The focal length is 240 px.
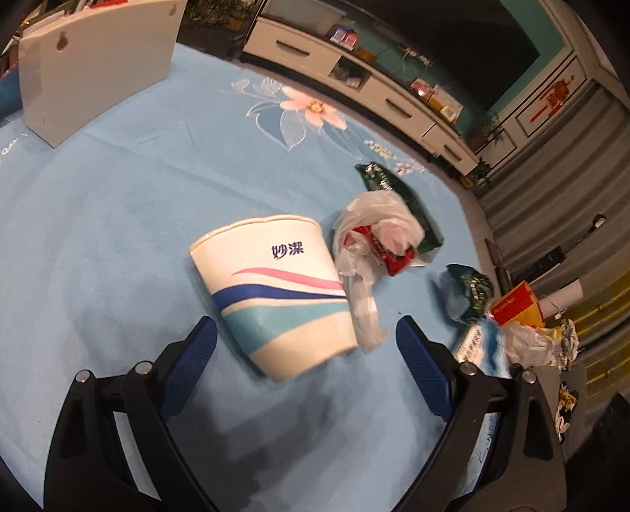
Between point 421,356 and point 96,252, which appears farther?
point 96,252

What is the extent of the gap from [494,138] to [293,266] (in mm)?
2513

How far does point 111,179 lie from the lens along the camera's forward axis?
0.13m

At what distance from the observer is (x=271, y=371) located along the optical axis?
0.336 ft

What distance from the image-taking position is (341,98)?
1437 mm

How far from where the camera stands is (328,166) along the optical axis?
254 millimetres

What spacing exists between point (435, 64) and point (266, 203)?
2.04 meters

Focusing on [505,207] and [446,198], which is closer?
[446,198]

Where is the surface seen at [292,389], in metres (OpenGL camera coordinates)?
(-0.008, -0.084, -0.132)

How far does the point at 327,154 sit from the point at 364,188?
0.189 ft

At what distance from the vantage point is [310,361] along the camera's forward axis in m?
0.10

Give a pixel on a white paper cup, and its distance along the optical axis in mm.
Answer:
(276, 292), 117 mm

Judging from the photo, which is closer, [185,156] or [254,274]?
[254,274]

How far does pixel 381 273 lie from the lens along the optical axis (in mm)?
170

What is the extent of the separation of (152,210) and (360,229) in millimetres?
148

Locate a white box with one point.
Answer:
[95,67]

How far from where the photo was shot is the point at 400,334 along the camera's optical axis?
0.348ft

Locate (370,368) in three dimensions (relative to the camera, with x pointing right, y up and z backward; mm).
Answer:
(49, -86, -163)

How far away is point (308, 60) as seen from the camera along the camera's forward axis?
1.19 metres
